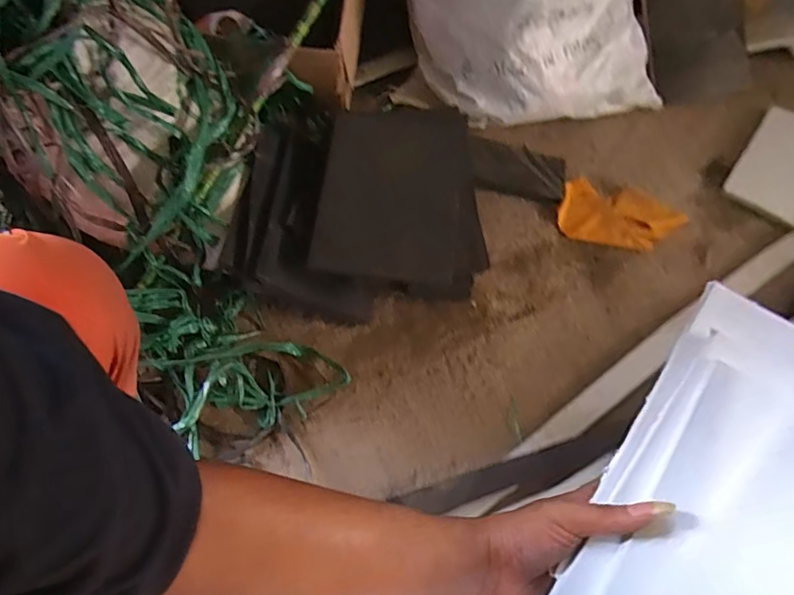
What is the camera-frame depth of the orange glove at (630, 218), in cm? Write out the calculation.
Opposite edges: (562, 197), (685, 224)
Actual size across the view ≈ 22.3 cm
Size in pixels = √((685 − 562)² + (224 − 197)²) = 126 px
Focal length ≈ 530 px
Distance = focal length × actual size / size in pixels = 530 × 22.3 / 126 = 93.8 cm
